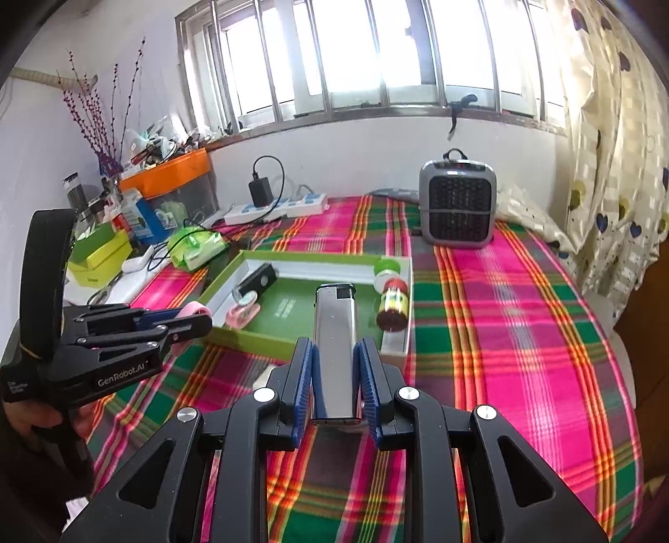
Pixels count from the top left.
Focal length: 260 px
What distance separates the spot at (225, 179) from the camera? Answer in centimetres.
approximately 68.3 centimetres

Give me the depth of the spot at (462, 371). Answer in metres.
approximately 0.201 metres

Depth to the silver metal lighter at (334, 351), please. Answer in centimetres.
approximately 11.5 centimetres

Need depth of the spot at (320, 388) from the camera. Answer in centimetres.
approximately 10.5 centimetres

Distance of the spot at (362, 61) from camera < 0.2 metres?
no

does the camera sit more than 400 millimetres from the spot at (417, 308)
no

